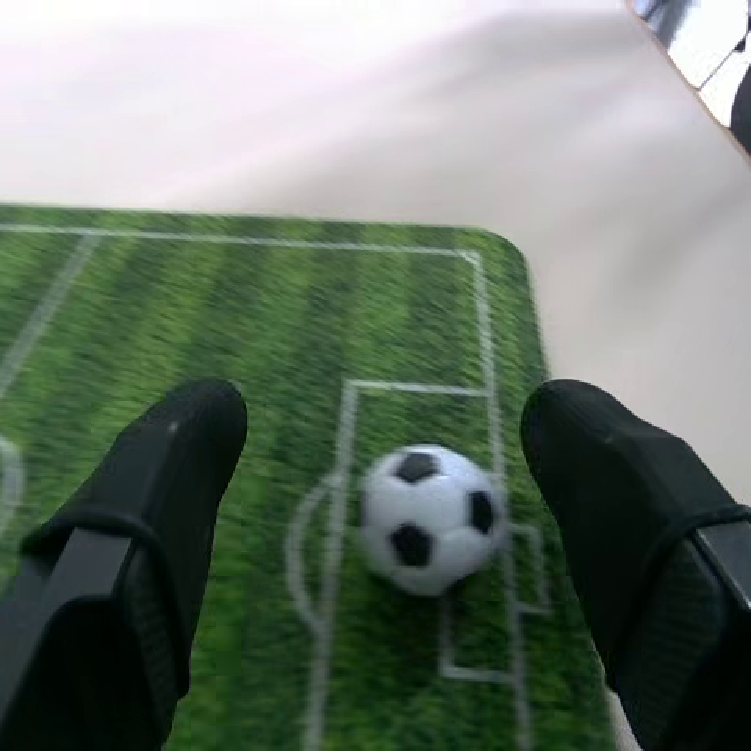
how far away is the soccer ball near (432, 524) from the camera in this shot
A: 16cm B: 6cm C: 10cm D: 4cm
C
